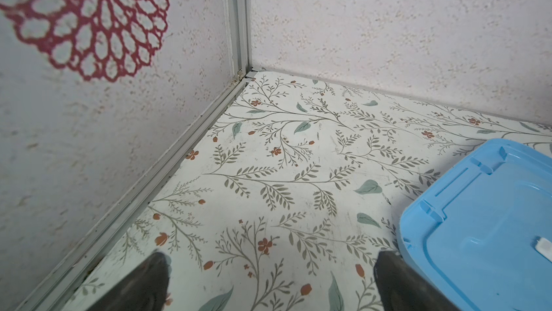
> my fingertips and the blue lid, less than 62 cm apart?
yes
